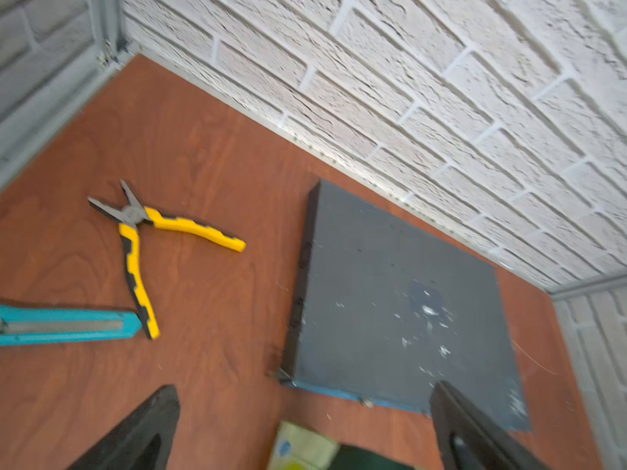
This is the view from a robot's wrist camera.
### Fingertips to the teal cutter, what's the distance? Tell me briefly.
29.2 centimetres, roughly.

